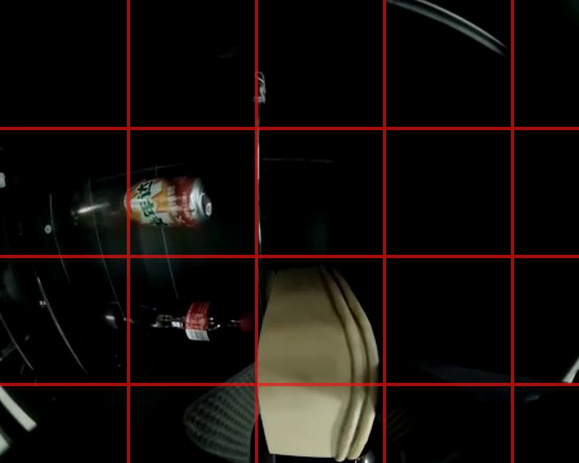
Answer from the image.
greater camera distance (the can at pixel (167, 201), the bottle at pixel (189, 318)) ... The bottle
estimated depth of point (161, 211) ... 221 millimeters
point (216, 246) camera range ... 307 millimeters
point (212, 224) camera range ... 299 millimeters
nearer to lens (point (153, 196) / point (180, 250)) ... Point (153, 196)
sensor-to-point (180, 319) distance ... 263 millimeters
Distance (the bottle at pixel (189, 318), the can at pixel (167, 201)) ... 167 millimeters
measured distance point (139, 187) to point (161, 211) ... 54 millimeters
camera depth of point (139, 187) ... 228 millimeters
